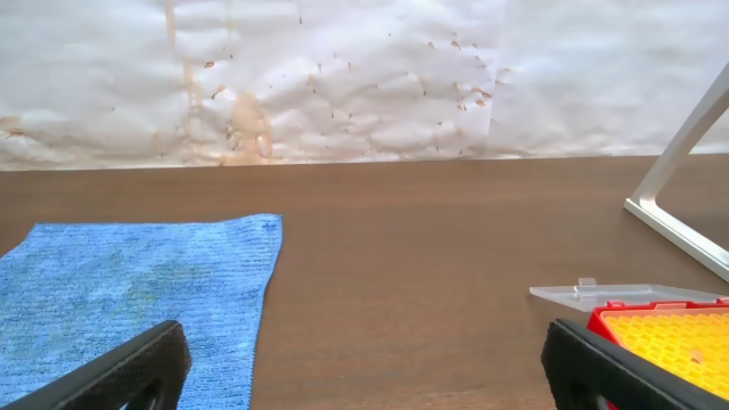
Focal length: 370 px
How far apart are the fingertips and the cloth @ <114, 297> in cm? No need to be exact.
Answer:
approx 34 cm
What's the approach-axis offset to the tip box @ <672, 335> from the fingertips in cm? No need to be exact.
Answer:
Close to 11 cm.
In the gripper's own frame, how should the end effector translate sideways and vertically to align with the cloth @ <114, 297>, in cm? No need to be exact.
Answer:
It's 24 cm to the left and 15 cm down.
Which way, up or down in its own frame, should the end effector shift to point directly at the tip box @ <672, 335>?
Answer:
Move the gripper down.
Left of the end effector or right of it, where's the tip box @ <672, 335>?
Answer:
My answer: right.
